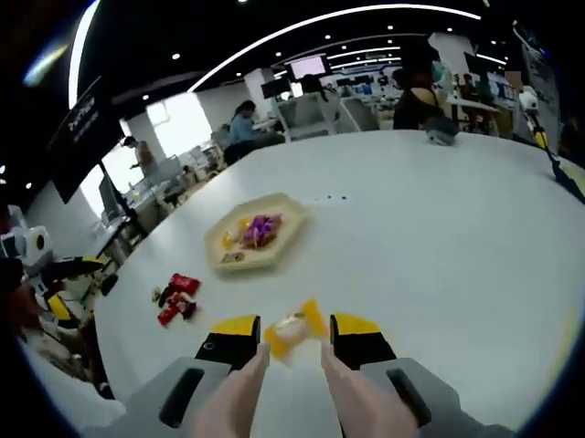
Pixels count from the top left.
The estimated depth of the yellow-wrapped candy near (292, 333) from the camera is 17.8 centimeters.
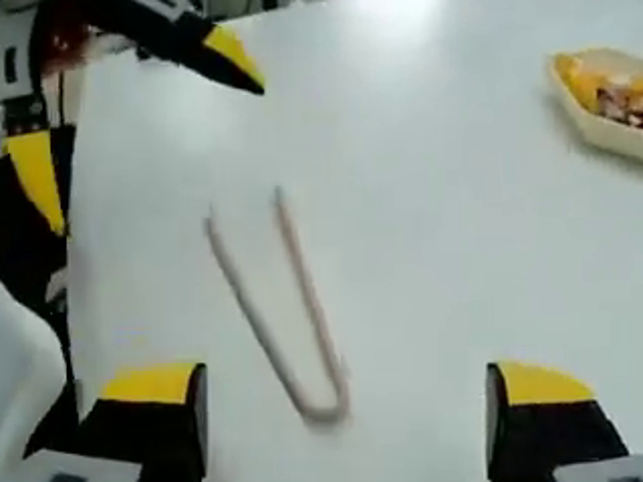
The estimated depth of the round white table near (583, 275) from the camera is 19.9 centimeters.
